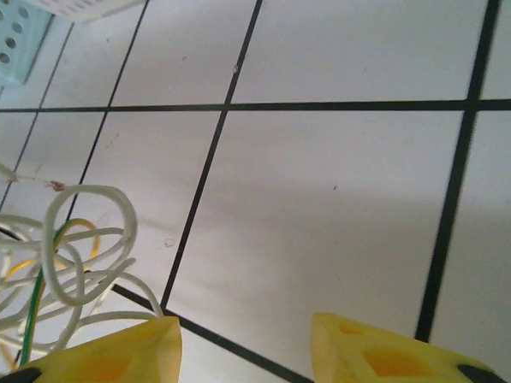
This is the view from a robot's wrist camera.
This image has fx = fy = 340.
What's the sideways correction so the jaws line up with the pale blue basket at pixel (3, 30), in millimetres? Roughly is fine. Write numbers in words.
left: two hundred one millimetres

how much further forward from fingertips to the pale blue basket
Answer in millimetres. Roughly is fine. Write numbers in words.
two hundred fifty-four millimetres

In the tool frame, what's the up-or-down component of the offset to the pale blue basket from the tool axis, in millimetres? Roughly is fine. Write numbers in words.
up: eighty-one millimetres

